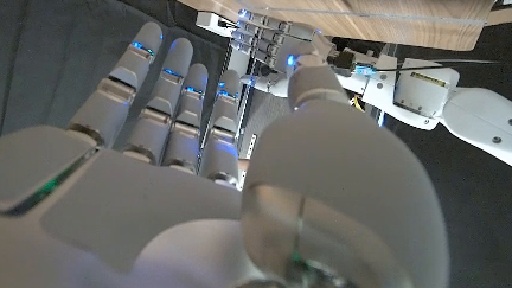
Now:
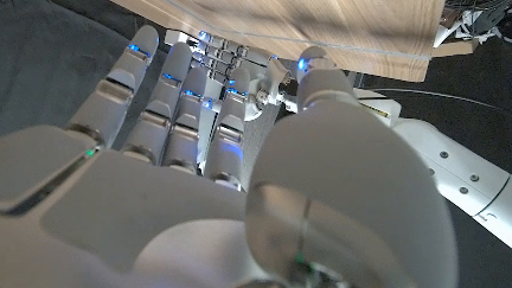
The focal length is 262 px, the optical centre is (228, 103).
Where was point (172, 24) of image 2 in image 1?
[204, 5]
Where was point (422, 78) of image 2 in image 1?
[471, 46]
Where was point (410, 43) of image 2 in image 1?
[466, 6]
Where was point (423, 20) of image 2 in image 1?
out of view
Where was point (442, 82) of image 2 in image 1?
[488, 52]
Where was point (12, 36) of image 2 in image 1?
[60, 24]
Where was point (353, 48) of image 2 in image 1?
[399, 16]
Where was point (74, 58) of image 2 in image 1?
[114, 43]
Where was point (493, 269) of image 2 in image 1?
out of view
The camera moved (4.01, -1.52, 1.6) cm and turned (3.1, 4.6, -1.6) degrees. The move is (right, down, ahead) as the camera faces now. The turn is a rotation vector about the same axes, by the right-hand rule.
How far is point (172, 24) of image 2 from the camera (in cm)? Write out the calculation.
In image 1: (204, 5)
Lens distortion: small, but non-square pixels can throw off triangulation
Depth ~ 78.8 cm
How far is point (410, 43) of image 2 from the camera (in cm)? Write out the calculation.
In image 1: (466, 6)
Lens distortion: small, but non-square pixels can throw off triangulation
Depth ~ 39.1 cm
